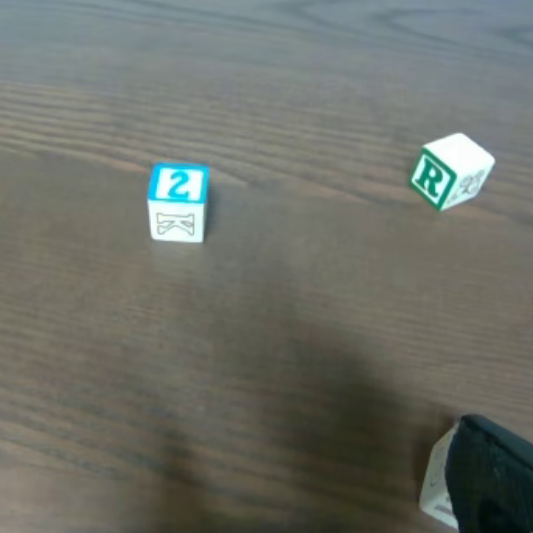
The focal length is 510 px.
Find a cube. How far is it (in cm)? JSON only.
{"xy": [181, 179], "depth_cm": 26.5}
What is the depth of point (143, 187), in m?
0.306
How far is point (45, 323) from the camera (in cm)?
24.4
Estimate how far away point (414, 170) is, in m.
0.309
